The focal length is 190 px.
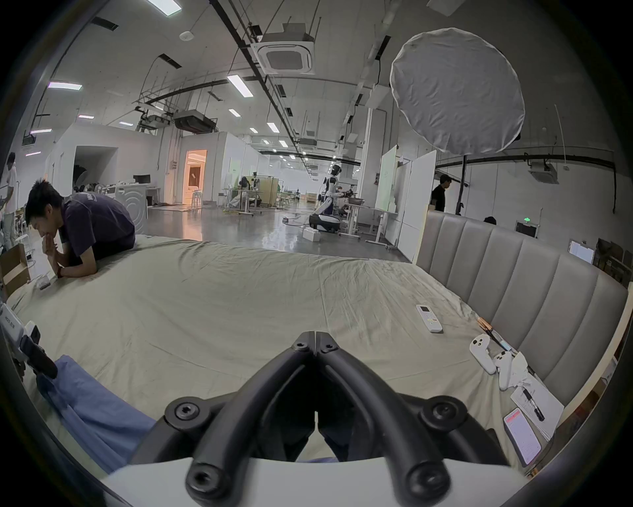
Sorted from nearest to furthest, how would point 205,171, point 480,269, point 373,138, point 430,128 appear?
point 480,269 < point 430,128 < point 373,138 < point 205,171

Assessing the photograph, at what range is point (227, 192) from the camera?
6.13 m

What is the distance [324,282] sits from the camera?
699 mm

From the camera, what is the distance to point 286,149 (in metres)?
6.79

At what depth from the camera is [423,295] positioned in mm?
676

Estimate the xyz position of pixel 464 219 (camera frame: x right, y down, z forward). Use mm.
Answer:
(671, -155, 669)

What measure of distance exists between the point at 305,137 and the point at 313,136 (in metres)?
0.32

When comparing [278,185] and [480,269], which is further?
[278,185]

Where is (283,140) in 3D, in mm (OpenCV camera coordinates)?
(-1342, -4640, 6685)

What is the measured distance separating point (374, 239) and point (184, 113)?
23.803ft

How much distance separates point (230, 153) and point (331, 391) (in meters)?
7.85

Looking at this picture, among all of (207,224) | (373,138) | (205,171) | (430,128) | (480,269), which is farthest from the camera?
(205,171)

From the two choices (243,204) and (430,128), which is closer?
(430,128)

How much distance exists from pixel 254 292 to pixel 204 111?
7.87 meters

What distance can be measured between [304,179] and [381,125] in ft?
11.26

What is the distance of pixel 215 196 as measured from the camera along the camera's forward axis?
607.9 centimetres

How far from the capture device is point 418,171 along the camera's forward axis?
2.62m

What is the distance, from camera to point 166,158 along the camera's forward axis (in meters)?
4.90

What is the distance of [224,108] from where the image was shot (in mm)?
5311

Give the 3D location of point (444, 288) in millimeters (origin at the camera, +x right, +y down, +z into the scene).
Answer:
(581, 157, 716)

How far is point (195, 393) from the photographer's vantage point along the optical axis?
20.8 cm

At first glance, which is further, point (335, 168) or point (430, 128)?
point (335, 168)

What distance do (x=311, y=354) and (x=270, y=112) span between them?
790.7cm
